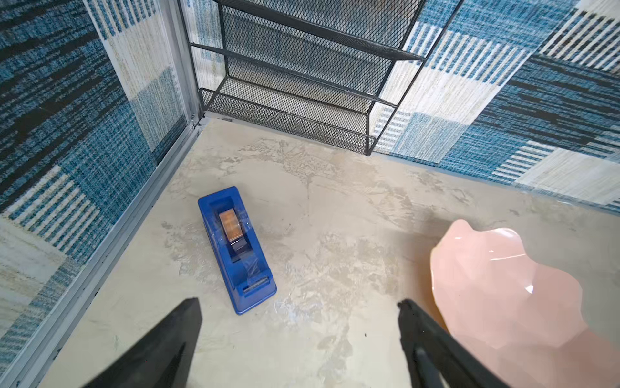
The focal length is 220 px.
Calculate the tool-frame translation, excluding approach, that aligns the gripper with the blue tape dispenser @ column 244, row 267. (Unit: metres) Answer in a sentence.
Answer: Move 0.068m to the left and 0.122m down.
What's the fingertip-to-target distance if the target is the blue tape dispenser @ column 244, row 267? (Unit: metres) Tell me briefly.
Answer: Roughly 0.201m.
